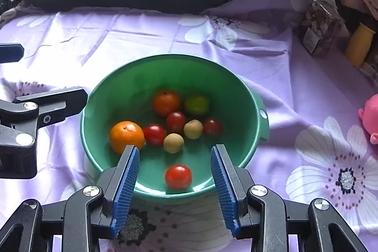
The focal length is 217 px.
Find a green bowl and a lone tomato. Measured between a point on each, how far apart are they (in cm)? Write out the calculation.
Green bowl: pixel (251, 96), depth ≈ 24.5 cm
Lone tomato: pixel (178, 176), depth ≈ 23.3 cm
Difference in the image plane ≈ 12.5 cm
Depth difference = 24.5 - 23.3 = 1.2 cm
Straight-line distance = √(difference in the image plane² + depth difference²) = √(12.5² + 1.2²) = 12.6 cm
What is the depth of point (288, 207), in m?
0.07
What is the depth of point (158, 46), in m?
0.44
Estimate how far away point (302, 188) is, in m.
0.24
